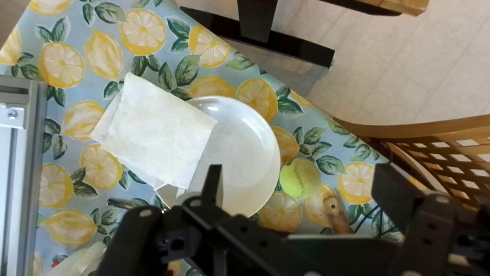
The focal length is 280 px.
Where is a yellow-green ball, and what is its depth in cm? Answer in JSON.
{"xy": [299, 178], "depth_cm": 49.6}
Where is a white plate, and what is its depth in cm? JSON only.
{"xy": [247, 153], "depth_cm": 48.9}
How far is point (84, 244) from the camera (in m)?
0.53
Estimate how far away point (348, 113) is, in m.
1.25
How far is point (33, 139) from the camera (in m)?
0.49
